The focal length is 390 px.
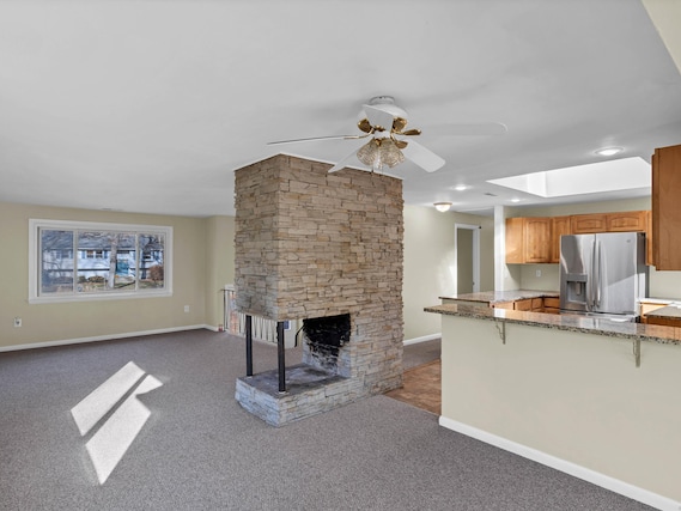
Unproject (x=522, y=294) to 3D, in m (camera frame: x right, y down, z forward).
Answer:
(2.59, 0.56, 5.62)

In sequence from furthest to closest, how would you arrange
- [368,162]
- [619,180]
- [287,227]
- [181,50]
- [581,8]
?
[619,180], [287,227], [368,162], [181,50], [581,8]

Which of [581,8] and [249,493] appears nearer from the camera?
[581,8]

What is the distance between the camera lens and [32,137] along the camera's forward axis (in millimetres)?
2727

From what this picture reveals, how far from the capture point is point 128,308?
22.8ft

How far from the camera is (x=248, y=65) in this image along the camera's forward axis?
1.76 meters

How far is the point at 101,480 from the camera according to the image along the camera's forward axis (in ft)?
8.20

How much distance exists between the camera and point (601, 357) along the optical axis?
2.48 metres

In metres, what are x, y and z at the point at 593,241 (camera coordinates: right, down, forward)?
(3.31, -0.19, 5.19)

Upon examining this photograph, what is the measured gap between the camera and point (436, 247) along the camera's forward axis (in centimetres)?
665

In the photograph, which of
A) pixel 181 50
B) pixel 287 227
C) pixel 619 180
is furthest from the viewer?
pixel 619 180

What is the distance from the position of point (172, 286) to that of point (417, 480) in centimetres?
624

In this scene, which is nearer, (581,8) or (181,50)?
(581,8)

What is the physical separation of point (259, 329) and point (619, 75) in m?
6.05

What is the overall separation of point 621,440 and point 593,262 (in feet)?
11.1

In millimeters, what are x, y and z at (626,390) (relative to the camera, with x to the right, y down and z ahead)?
(1714, 810, 2373)

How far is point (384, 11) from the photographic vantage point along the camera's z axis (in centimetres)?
139

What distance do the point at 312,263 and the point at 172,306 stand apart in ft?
16.6

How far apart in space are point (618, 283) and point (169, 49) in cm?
550

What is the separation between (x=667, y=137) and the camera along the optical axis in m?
2.77

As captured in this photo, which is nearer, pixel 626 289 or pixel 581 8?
pixel 581 8

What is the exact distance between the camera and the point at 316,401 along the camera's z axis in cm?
352

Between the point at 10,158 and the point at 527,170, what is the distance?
15.3 ft
